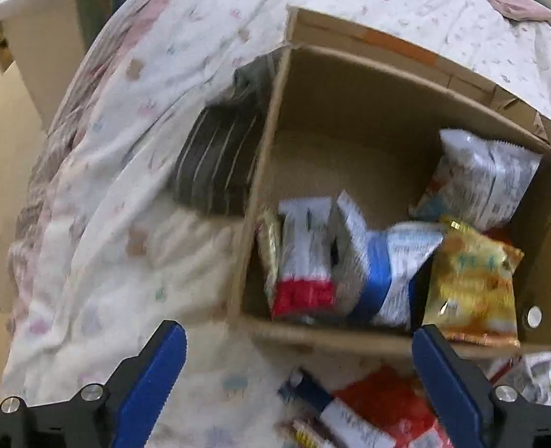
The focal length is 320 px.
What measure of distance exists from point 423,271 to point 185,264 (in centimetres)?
20.1

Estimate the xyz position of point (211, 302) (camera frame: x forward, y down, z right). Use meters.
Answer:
(0.239, 0.060, -0.050)

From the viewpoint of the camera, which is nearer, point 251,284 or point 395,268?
point 395,268

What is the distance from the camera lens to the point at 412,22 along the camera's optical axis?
1.709 ft

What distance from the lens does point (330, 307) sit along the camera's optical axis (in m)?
0.22

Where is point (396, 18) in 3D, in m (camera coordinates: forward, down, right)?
(0.527, -0.426, 0.237)

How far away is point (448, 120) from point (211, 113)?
0.655 ft

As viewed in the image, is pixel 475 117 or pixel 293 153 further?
pixel 293 153

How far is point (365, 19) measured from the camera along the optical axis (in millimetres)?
505

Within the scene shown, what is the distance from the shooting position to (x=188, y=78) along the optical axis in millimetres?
345

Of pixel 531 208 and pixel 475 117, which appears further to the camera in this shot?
pixel 531 208

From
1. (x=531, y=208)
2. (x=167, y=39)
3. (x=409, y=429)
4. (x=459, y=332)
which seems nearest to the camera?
(x=409, y=429)

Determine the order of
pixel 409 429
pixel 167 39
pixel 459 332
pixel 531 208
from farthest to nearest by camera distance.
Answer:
pixel 167 39 > pixel 531 208 > pixel 459 332 > pixel 409 429

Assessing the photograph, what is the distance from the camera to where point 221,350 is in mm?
220

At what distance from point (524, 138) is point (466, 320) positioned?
0.17 metres

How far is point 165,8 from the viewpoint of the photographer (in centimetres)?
31.6

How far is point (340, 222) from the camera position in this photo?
0.22m

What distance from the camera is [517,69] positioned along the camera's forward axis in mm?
531

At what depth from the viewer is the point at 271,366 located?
0.22 meters

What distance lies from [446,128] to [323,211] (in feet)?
0.42

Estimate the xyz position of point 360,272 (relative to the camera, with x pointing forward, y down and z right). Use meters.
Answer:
(0.208, 0.032, 0.057)

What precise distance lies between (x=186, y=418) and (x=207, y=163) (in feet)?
0.67

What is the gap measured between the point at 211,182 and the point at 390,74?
6.54 inches
